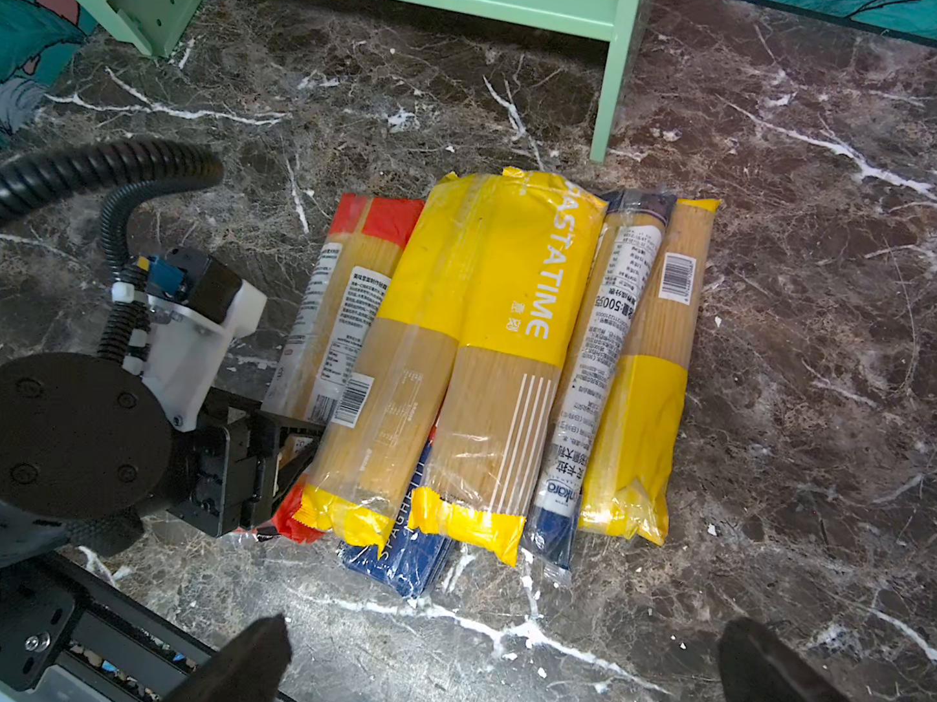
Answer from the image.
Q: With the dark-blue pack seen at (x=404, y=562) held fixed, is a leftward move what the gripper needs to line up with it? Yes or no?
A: Yes.
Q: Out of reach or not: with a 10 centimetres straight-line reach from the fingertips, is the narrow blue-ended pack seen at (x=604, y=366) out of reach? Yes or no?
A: Yes.
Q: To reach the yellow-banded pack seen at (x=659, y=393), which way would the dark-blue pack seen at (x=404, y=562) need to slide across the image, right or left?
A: Right.
